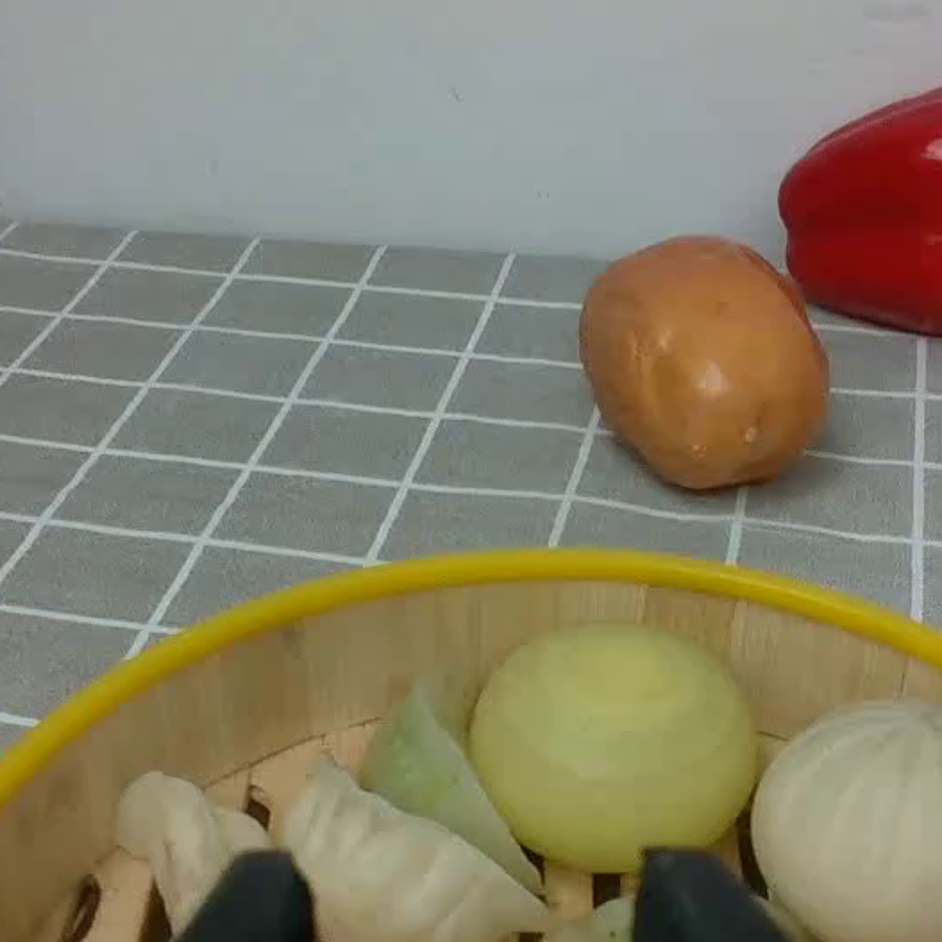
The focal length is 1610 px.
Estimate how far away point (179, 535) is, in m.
0.432
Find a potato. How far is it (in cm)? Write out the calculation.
Position in the image: (699, 351)
Endpoints: (653, 245), (756, 482)
Size in the image = √((756 - 653)² + (482 - 245)²) = 258 px
Real size ≈ 7.3 cm
Distance from the camera = focal length × real size / size in the image = 1610 × 7.3 / 258 = 45.6 cm
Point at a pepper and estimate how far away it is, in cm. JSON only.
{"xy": [930, 193], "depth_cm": 48.2}
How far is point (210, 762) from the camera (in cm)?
33.6
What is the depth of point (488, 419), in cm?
47.6
